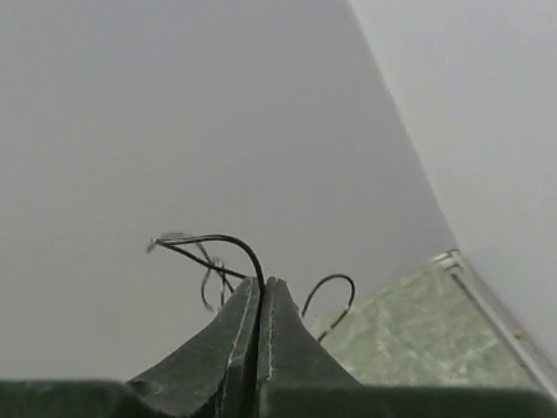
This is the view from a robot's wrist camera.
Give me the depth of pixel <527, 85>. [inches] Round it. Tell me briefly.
Maybe 14 inches.
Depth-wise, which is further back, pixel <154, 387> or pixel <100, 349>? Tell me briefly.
It would be pixel <100, 349>.
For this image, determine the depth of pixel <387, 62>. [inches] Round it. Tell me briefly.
Looks like 28 inches.
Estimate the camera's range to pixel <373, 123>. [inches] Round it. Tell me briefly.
Depth: 31 inches.
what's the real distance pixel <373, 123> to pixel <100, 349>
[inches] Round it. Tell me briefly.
23 inches
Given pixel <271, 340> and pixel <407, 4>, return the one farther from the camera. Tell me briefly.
Pixel <407, 4>, it's more distant.
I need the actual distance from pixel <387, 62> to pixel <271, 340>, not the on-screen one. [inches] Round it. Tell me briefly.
Just about 26 inches.
